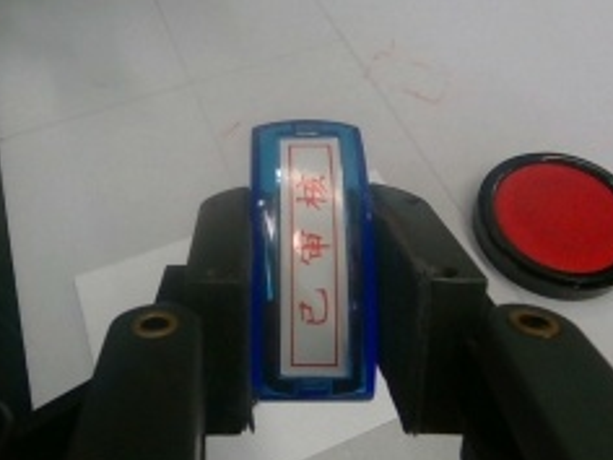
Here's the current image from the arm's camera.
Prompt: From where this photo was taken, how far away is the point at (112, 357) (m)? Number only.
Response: 0.063

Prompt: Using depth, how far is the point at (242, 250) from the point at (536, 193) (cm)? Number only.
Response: 20.7

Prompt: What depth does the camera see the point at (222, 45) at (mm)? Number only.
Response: 321

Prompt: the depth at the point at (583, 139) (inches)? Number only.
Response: 11.4

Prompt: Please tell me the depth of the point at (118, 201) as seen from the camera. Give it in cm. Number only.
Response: 26.4

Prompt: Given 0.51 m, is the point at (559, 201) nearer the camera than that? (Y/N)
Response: Y.

